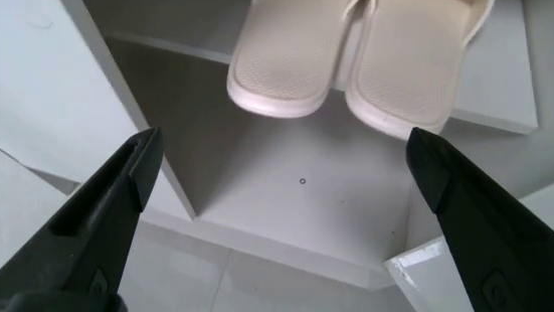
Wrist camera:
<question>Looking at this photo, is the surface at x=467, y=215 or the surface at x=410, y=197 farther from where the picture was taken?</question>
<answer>The surface at x=410, y=197</answer>
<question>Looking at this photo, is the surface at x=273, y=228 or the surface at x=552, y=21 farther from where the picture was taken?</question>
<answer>The surface at x=273, y=228</answer>
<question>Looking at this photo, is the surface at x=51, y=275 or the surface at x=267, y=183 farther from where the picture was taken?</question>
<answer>The surface at x=267, y=183</answer>
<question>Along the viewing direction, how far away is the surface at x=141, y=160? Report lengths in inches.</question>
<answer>4.0 inches</answer>
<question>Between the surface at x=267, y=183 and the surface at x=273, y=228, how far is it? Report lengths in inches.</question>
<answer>2.3 inches</answer>
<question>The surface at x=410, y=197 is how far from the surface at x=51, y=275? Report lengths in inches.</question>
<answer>16.8 inches</answer>
